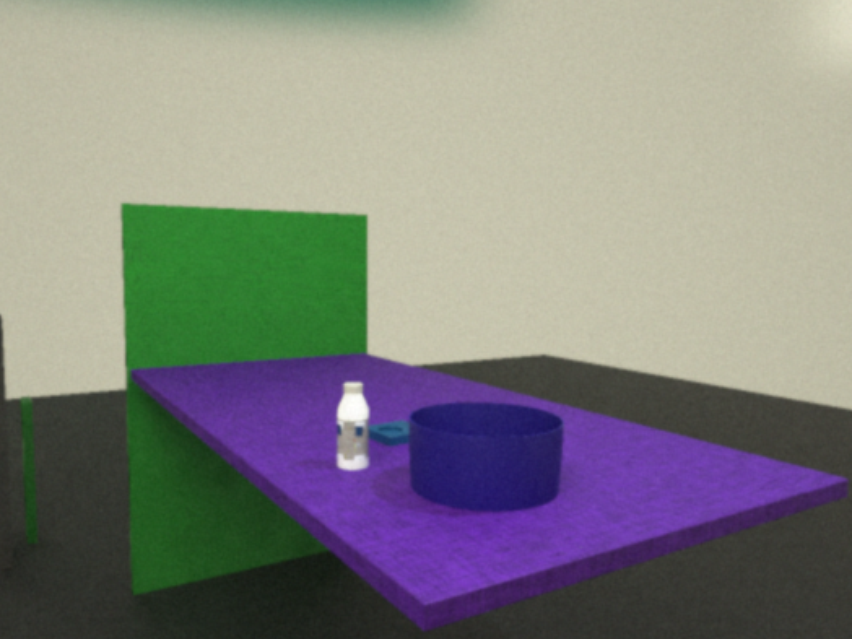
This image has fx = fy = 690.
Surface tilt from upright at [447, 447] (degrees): 1
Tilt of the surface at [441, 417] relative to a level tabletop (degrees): 89
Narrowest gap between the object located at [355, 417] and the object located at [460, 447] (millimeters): 84
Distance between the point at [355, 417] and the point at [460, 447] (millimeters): 228
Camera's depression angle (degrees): 5
